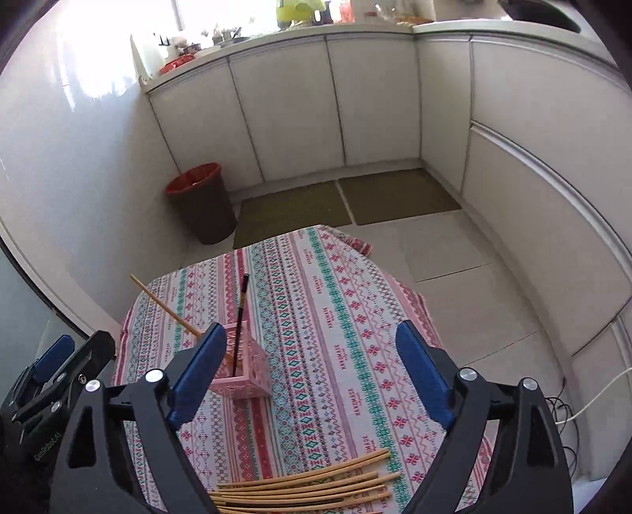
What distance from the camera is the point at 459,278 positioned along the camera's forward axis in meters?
0.68

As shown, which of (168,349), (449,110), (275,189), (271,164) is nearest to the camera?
(168,349)

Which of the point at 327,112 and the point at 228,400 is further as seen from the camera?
the point at 327,112

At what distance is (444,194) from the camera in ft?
3.23

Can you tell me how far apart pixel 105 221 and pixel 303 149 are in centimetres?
86.7

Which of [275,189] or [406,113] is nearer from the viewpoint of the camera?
[406,113]

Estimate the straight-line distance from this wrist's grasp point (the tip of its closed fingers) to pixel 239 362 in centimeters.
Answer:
20.9

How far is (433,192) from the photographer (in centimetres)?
100.4

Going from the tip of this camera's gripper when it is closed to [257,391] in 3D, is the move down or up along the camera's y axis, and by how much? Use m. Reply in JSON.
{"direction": "down", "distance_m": 0.137}

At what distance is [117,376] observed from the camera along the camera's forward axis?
1.130ft

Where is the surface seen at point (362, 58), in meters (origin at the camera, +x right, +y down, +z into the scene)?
(0.207, -0.840, 0.731)

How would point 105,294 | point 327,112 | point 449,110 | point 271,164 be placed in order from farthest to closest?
point 271,164 > point 327,112 > point 449,110 > point 105,294

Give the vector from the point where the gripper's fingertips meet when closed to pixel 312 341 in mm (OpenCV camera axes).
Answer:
(-1, 86, 230)

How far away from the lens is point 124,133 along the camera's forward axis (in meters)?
0.60

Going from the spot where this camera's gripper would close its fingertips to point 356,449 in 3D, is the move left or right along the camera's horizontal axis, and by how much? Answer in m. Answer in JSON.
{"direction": "right", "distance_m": 0.056}

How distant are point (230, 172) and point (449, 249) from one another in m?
1.01

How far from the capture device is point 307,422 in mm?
273

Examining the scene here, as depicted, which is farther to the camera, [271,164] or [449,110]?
[271,164]

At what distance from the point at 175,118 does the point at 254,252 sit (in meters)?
0.85

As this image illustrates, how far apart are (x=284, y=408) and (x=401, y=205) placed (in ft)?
3.03

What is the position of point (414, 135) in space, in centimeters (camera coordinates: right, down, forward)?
(50.3, -61.7, 100.3)

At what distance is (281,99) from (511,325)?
1170 mm

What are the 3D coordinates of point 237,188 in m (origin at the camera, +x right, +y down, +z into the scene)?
(-0.371, -0.365, 1.148)

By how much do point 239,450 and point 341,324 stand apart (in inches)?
9.84

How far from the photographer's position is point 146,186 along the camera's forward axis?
75.5cm

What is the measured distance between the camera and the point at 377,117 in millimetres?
937

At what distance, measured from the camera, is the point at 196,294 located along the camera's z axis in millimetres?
466
